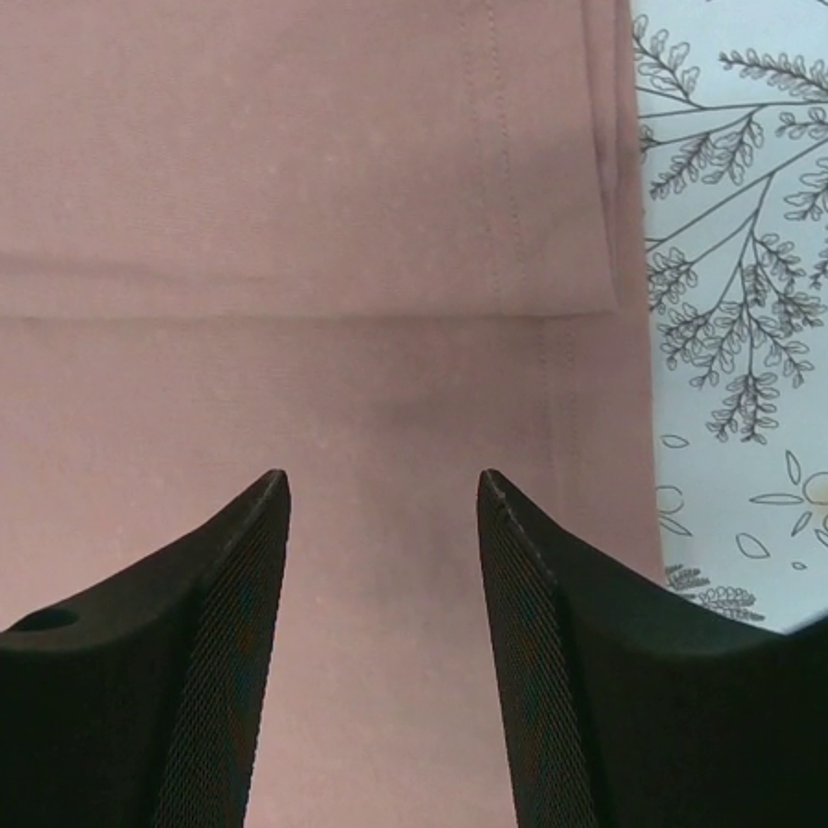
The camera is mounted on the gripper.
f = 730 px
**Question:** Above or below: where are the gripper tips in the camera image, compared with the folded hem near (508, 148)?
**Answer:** below

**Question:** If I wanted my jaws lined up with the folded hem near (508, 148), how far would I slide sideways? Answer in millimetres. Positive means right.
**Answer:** +30

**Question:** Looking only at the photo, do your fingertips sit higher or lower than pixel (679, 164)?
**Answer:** lower

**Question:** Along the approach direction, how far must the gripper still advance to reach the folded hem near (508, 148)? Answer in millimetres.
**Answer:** 74

